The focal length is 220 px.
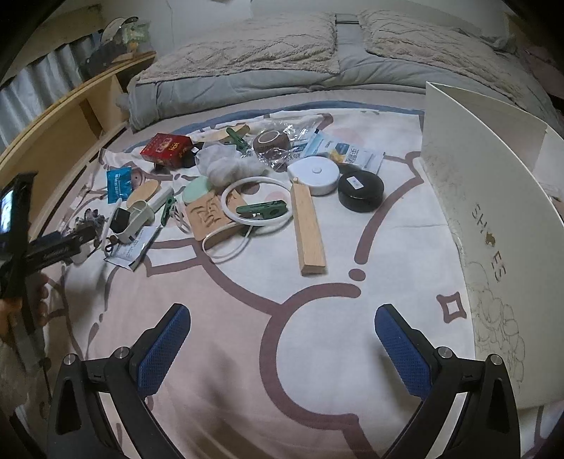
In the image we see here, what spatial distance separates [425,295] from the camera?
136 millimetres

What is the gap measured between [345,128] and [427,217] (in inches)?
6.97

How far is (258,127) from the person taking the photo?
0.319 m

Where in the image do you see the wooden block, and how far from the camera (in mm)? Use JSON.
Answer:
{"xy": [308, 230], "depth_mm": 184}

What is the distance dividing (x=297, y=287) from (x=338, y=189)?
0.111m

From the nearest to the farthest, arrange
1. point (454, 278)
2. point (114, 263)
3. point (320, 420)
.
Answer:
point (320, 420) → point (454, 278) → point (114, 263)

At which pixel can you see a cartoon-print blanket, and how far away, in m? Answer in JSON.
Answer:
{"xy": [317, 353], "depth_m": 0.128}

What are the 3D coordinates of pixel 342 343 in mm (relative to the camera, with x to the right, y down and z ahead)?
(41, 77, 129)

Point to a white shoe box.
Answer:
(494, 230)

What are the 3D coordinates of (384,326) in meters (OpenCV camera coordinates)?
(0.051, 0.048, 0.093)

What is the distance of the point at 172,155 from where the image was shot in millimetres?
310

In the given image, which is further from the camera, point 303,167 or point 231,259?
point 303,167

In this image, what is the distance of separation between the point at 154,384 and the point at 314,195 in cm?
21.6

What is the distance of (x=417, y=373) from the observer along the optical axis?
0.187ft

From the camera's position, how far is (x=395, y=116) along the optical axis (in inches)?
11.15

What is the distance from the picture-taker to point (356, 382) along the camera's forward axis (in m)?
0.110

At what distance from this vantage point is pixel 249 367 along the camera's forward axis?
128 mm

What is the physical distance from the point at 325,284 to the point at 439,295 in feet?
0.313

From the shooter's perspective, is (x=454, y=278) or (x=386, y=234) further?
(x=386, y=234)

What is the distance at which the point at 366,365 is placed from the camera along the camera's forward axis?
0.379ft
